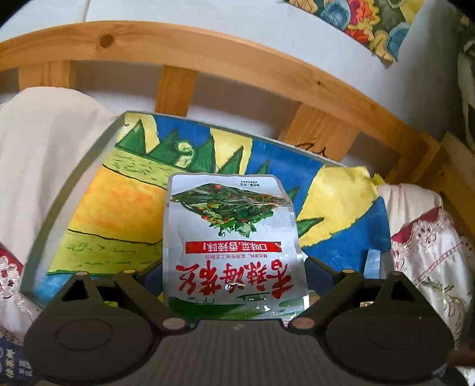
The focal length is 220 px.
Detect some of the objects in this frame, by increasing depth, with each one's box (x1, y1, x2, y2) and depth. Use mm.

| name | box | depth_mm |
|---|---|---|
| beige pillow | [377, 184, 443, 236] | 270 |
| wooden bed headboard | [0, 21, 442, 189] | 279 |

